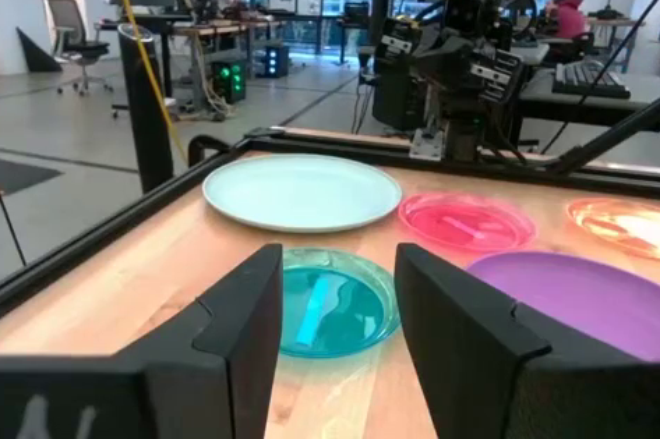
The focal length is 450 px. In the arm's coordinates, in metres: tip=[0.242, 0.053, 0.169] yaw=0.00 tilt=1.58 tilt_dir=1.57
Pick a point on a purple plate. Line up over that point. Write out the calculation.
Purple plate: at (599, 298)
Spot straight below the gripper: below the picture
Error right in the picture ≈ 0.268 m
Error up in the picture ≈ 0.259 m
Picture right, in the arm's axes = (cos(yaw), sin(yaw)) = (cos(0.00), sin(0.00)) = (1.000, 0.000)
Picture up, in the arm's axes = (-sin(yaw), cos(yaw)) = (0.000, 1.000)
Move = error right × picture right + error up × picture up = 0.268 × (1.000, 0.000) + 0.259 × (0.000, 1.000) = (0.268, 0.259) m
Target = tip + move = (0.242, 0.053) + (0.268, 0.259) = (0.510, 0.312) m
Length of the move = √(0.268² + 0.259²) = 0.373 m
Lined up before moving (within 0.02 m)? 0.373 ≥ 0.02, so no
